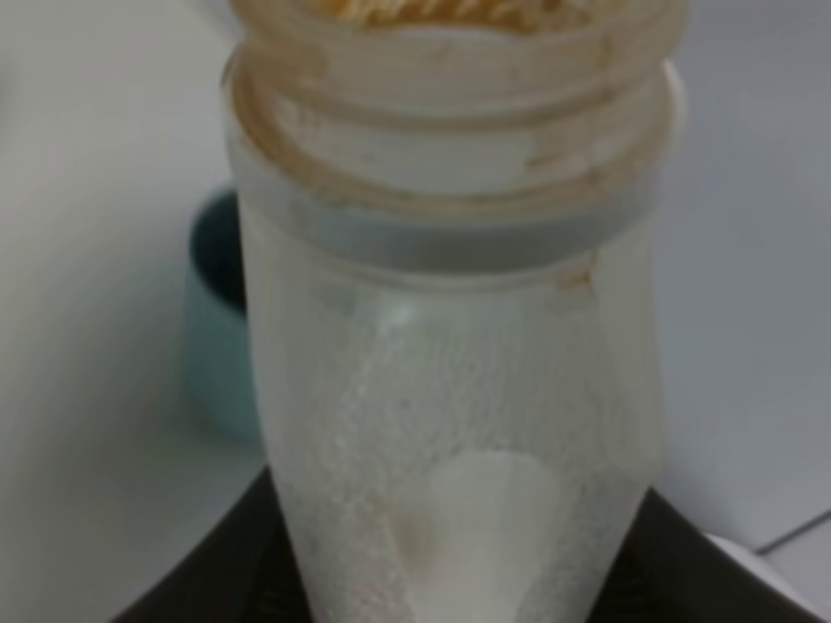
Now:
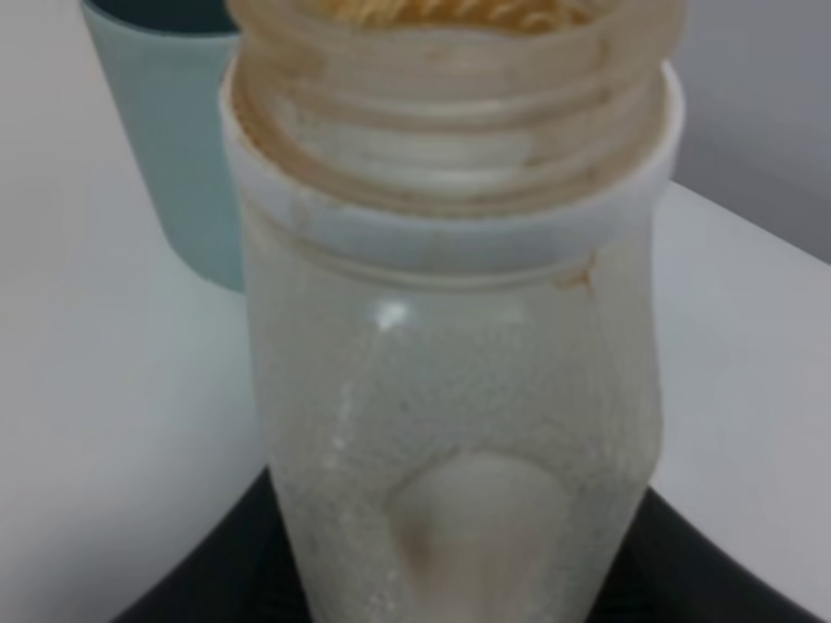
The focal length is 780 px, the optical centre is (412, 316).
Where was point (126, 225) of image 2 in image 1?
[160, 342]
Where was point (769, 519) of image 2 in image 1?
out of view
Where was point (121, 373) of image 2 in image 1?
[151, 473]
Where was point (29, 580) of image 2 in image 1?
out of view
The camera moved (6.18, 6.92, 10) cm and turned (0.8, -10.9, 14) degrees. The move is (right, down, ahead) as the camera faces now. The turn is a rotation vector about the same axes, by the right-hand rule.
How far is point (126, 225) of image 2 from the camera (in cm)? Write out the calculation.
Match in image 1: (160, 342)
Lens distortion: small
With the camera's turn undone = (160, 342) rotated by (-0.8, 10.9, -14) degrees = (329, 392)
Disparity in x = 329 − 126 = 203 px
Pixels from centre = 329 − 412 = -83 px
Depth = (focal length × move right − pixels from centre × move ahead) / disparity = (780 × 6.18 − (-83) × 10) / 203 = (4820.4 − (-830)) / 203 = 5650.4 / 203 = 27.8 cm
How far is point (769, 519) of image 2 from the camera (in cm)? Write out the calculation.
Match in image 1: out of view, so can't triangulate
Estimated depth ≈ 21.0 cm
